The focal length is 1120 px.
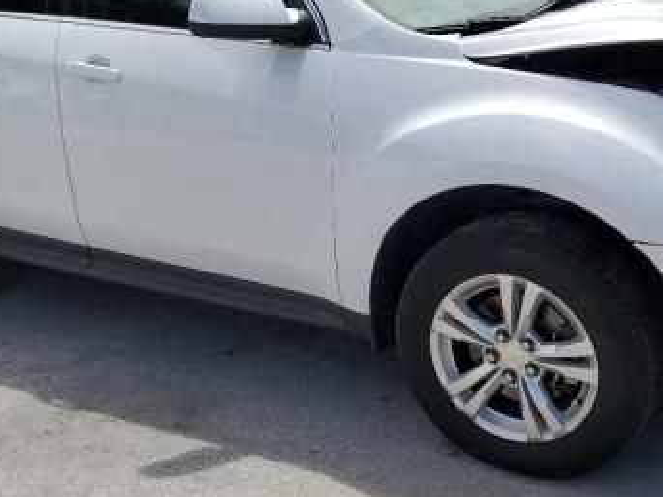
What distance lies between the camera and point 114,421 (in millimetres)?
3853

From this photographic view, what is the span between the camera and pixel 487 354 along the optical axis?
325 centimetres

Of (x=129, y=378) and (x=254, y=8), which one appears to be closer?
(x=254, y=8)

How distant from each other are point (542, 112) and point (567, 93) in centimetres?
9

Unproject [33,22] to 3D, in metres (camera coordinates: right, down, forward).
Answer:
(-1.09, -0.83, 4.12)

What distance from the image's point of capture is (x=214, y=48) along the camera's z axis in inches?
143

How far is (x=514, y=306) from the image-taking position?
10.3 feet

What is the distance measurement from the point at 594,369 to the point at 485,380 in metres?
0.36

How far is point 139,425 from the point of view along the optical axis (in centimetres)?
381

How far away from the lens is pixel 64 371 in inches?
169

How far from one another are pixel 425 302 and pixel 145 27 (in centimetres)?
140

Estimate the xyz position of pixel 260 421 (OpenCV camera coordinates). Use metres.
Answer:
(-0.24, 0.58, 3.78)

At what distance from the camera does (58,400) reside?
4.05m

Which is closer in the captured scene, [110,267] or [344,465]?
[344,465]

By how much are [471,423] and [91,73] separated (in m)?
1.76

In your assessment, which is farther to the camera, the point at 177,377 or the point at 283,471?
the point at 177,377

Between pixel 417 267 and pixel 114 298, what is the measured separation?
83.9 inches

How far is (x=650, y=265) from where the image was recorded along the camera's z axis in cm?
300

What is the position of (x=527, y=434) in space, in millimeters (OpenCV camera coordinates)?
(562, 534, 3235)

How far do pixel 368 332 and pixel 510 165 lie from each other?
80 cm

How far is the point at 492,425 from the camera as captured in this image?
10.9ft
